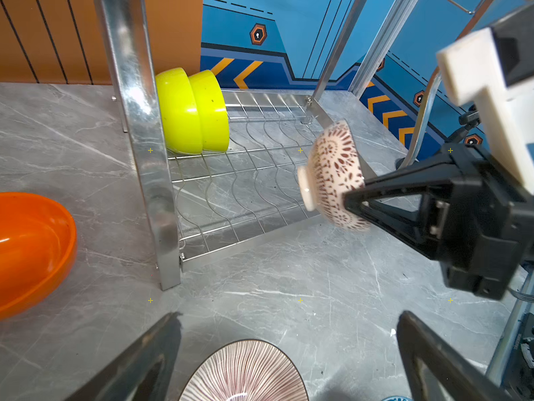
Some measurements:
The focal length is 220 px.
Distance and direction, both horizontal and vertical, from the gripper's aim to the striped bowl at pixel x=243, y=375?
left: 0.046 m, down: 0.159 m
